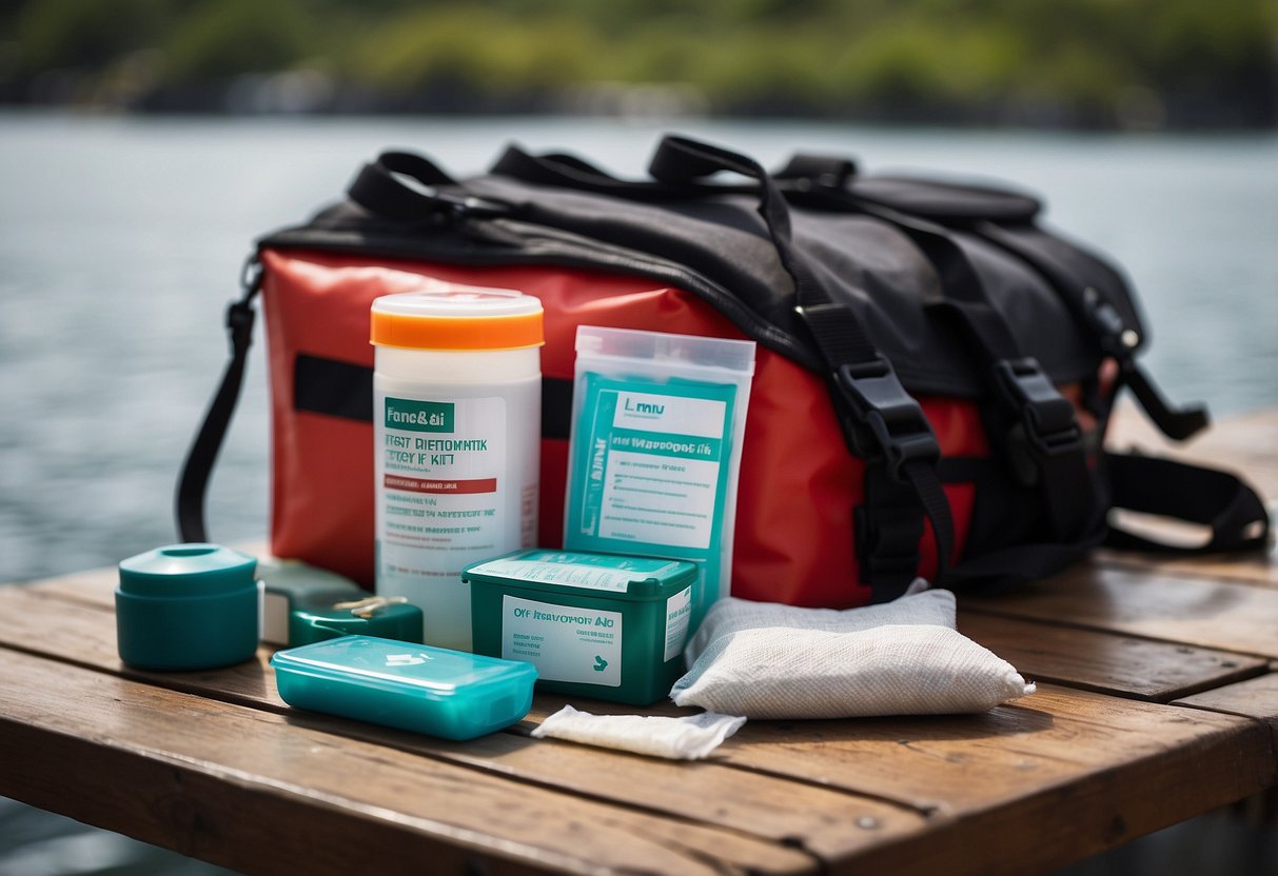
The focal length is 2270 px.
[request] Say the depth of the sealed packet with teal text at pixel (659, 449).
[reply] 1.081 metres.
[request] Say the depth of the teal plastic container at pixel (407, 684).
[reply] 0.974 metres.
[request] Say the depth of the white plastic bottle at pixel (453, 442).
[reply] 1.056 metres.
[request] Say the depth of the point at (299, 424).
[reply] 1.233 metres.
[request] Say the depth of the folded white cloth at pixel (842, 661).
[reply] 1.002 metres.
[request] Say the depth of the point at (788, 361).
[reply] 1.105 metres.
